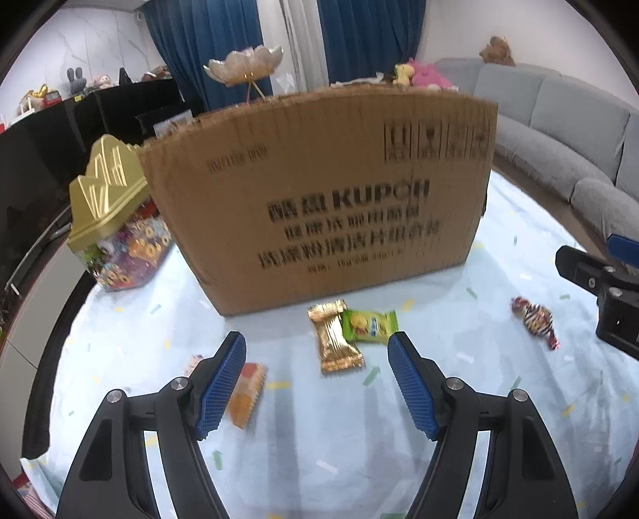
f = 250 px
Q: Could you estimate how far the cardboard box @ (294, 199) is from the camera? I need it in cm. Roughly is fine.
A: Its depth is about 13 cm.
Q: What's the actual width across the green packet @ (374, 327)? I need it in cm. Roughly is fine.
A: Looks like 2 cm.
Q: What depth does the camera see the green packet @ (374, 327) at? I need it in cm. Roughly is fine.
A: It's 16 cm away.
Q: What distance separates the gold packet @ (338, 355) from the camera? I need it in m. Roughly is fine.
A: Estimated at 0.16 m.
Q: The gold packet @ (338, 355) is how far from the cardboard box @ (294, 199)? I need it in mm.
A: They're about 104 mm apart.
